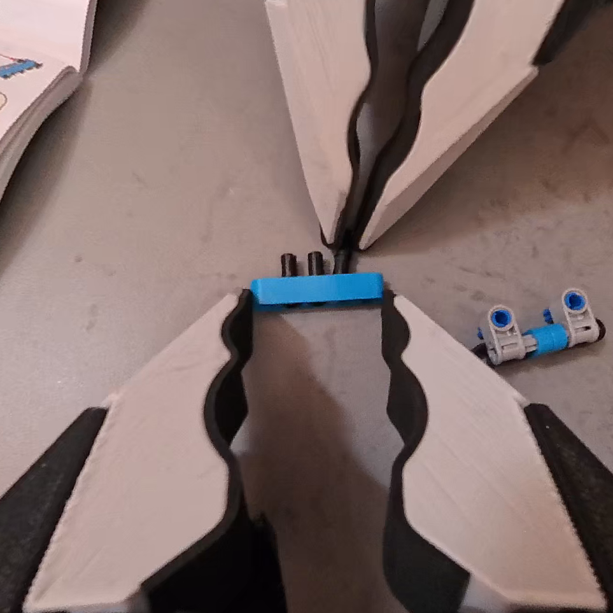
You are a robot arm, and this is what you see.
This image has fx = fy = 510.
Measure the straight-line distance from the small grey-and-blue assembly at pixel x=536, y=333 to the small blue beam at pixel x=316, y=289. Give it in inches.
2.5 inches
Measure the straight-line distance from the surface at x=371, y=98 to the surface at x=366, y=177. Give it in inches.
1.2 inches
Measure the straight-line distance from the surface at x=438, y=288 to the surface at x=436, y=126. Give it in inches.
2.0 inches
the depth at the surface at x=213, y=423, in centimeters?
8.8 centimeters
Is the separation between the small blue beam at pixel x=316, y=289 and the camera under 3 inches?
No
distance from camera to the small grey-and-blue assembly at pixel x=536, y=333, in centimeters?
13.7 centimeters
